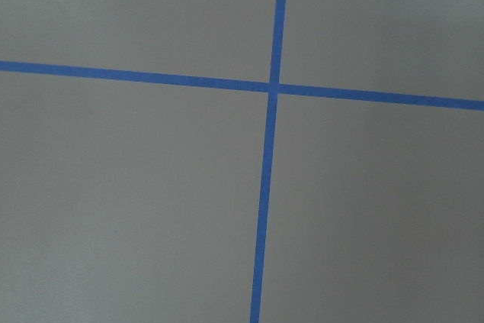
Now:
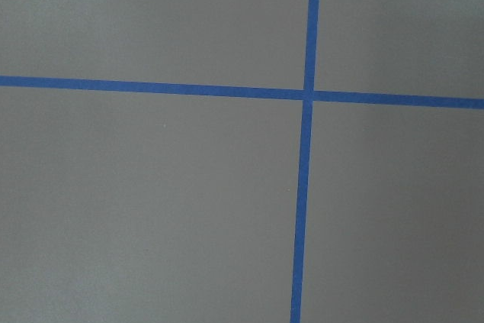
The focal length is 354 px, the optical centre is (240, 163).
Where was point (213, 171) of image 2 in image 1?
[181, 158]
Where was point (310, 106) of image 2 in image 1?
[275, 98]
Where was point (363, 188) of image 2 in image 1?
[323, 177]
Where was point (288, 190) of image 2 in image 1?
[252, 178]
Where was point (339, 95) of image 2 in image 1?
[303, 88]
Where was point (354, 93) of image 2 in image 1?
[317, 88]
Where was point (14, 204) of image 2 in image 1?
out of view
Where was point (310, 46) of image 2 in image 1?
[277, 41]
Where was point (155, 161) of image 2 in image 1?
[125, 146]
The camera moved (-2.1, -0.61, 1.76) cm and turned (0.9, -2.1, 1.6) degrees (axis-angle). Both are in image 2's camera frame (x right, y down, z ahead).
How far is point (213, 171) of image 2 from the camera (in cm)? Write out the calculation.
In image 1: (181, 158)
Lens distortion: small
Without the rotation = (181, 158) rotated by (-0.9, 2.1, -1.6) degrees = (194, 165)
Shift in x = 194 − 213 = -19 px
Pixels from centre = 194 − 240 = -46 px
Depth = (focal length × move right − pixels from centre × move ahead) / shift = (354 × (-2.1) − (-46) × 1.76) / (-19) = (-743.4 − (-80.96)) / (-19) = -662.44 / (-19) = 34.9 cm
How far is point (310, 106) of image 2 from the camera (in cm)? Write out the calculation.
In image 1: (275, 98)
Lens distortion: small
Without the rotation = (275, 98) rotated by (-0.9, 2.1, -1.6) degrees = (286, 102)
Shift in x = 286 − 310 = -24 px
Pixels from centre = 286 − 240 = 46 px
Depth = (focal length × move right − pixels from centre × move ahead) / shift = (354 × (-2.1) − 46 × 1.76) / (-24) = (-743.4 − 80.96) / (-24) = -824.36 / (-24) = 34.3 cm
